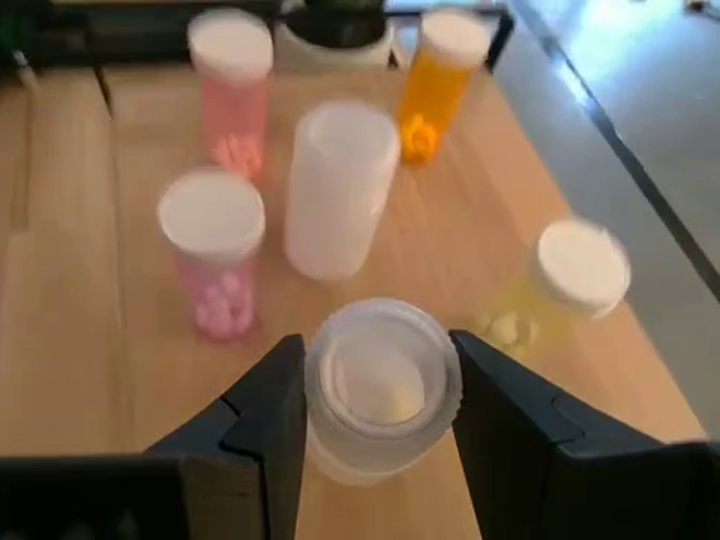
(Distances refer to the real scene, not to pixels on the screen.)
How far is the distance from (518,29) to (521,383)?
2.480 metres

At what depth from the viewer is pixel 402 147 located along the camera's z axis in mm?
222

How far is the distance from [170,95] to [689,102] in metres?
2.486

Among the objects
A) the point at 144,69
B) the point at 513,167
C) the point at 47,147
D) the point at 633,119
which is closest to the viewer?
the point at 513,167

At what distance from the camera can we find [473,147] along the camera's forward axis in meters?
0.241

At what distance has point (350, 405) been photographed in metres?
0.094

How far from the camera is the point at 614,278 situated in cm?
13.3

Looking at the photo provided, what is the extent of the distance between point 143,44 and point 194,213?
1.314ft

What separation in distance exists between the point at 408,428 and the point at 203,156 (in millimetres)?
162

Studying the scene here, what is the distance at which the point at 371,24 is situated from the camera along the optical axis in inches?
15.38

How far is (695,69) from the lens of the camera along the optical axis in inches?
88.99

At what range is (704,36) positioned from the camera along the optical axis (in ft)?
7.972

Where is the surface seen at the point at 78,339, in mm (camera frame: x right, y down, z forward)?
(-182, 45, 302)

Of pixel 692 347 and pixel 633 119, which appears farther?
pixel 633 119

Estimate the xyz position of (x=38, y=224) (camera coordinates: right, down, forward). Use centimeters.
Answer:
(-23.3, -3.3, 33.6)

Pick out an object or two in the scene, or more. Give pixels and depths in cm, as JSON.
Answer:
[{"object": "pink bottle", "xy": [212, 246], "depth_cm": 11.7}, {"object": "tall plain white bottle", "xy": [335, 186], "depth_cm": 14.4}, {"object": "held white bottle", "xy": [381, 381], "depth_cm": 9.6}]

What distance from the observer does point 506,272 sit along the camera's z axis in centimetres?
20.9
